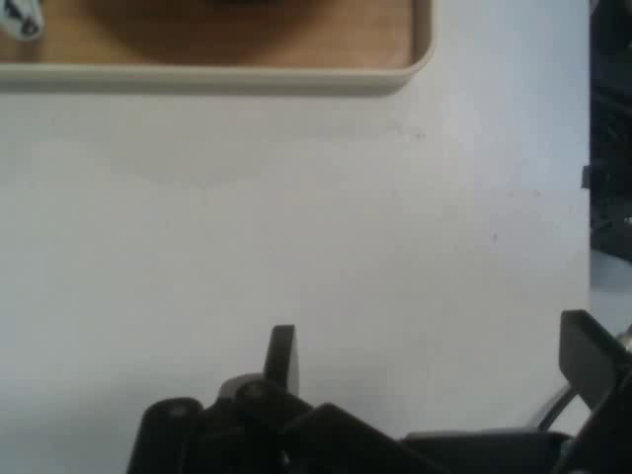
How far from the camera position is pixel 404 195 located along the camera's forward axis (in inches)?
12.79

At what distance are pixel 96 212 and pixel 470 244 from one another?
0.654 feet

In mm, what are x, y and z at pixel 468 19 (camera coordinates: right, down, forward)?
(83, -119, 330)

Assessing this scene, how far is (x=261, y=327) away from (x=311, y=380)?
0.039 meters

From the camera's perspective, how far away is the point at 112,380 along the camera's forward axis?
1.018 feet

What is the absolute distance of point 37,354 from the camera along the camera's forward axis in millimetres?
307

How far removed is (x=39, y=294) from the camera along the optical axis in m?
0.308

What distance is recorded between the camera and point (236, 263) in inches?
12.46

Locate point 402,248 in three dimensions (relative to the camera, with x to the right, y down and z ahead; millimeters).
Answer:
(47, 7, 324)

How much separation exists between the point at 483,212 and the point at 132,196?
18.8 centimetres

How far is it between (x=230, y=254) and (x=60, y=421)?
4.75 inches

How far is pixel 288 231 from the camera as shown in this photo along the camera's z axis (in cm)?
31.9

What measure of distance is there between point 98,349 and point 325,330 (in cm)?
11.8

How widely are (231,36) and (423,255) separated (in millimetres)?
155

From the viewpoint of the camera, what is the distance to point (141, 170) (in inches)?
12.31

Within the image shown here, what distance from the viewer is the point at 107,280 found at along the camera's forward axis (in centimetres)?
31.1

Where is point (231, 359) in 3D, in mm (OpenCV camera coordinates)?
(-45, 65, 316)

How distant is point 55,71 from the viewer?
0.948 ft
